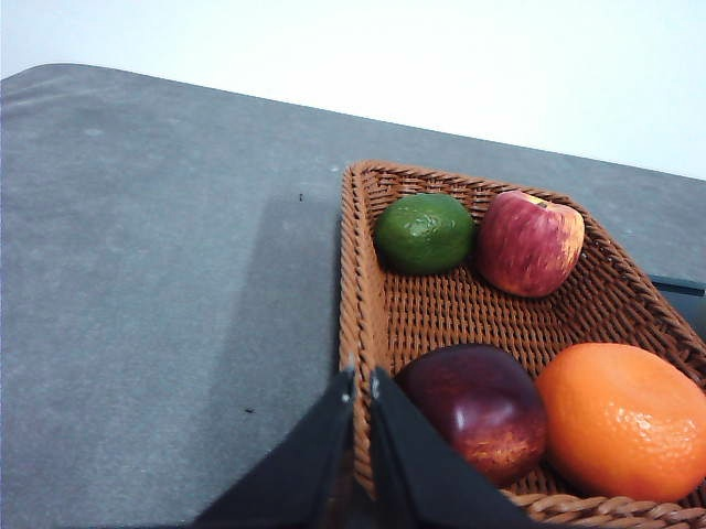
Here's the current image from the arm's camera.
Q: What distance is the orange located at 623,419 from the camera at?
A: 20.8 centimeters
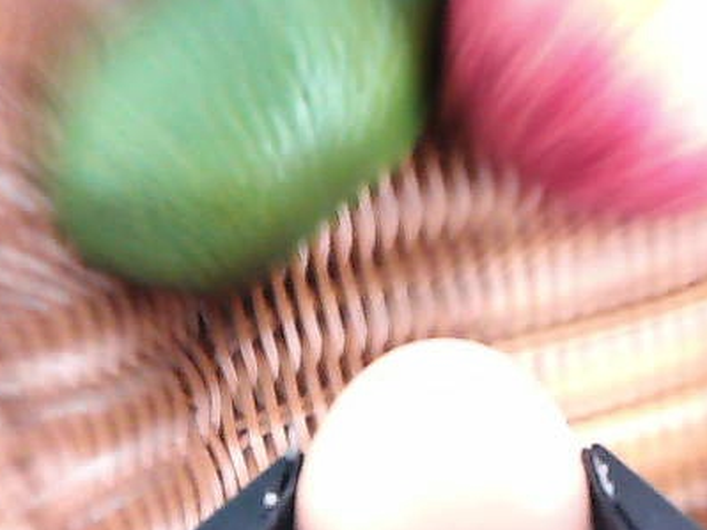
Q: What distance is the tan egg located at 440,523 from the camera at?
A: 9.4 centimeters
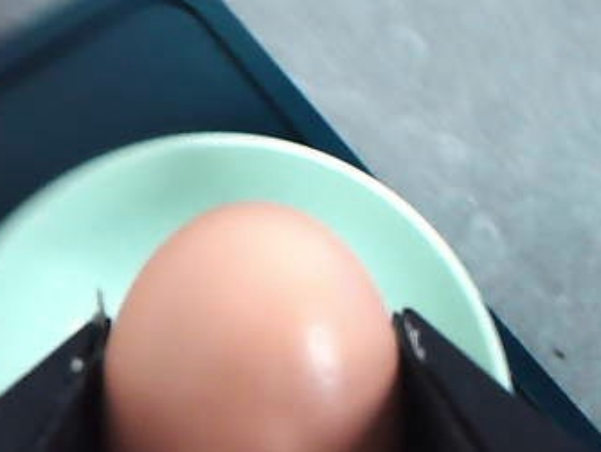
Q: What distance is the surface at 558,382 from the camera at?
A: 27.5 centimeters
